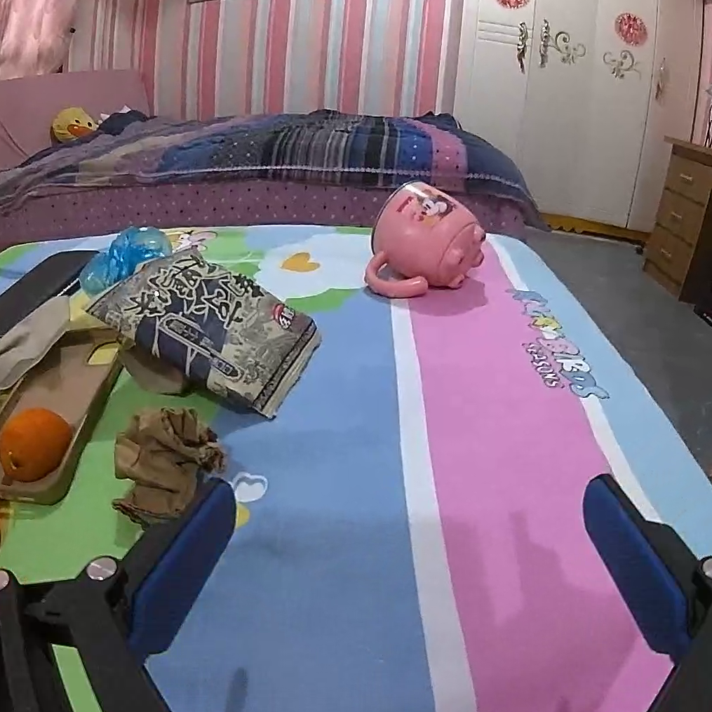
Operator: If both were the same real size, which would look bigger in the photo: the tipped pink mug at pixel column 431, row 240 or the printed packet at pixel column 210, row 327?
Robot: the printed packet
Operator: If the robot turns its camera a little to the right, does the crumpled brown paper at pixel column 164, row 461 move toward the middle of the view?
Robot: no
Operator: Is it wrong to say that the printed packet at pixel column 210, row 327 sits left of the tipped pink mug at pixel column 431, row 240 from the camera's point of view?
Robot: no
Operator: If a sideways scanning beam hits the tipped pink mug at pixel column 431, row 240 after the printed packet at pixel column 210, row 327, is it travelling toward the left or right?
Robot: right
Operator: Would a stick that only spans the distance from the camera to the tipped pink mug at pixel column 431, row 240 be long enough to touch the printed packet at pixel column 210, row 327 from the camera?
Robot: yes
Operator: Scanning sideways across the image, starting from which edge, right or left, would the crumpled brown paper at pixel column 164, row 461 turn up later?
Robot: right
